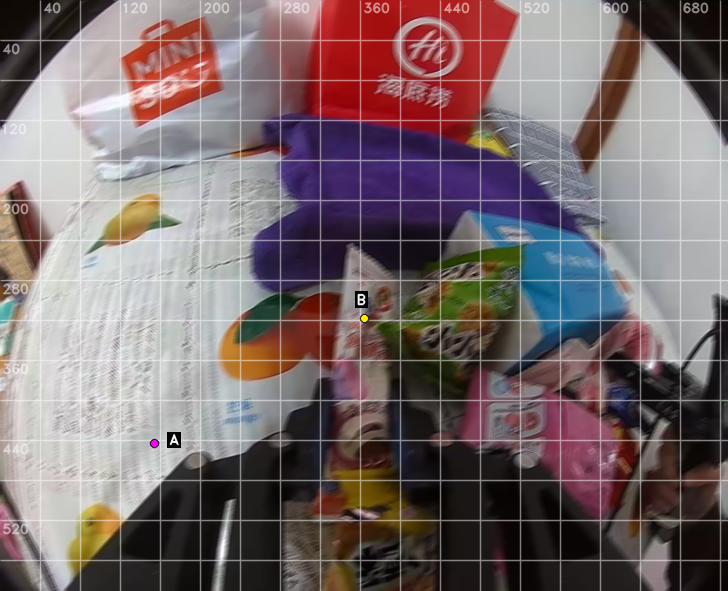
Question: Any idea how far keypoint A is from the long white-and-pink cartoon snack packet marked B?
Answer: approx 11.5 cm

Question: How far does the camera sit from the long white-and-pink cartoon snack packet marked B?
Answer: It's about 12.4 cm away.

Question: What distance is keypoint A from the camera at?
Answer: The depth is 9.1 cm.

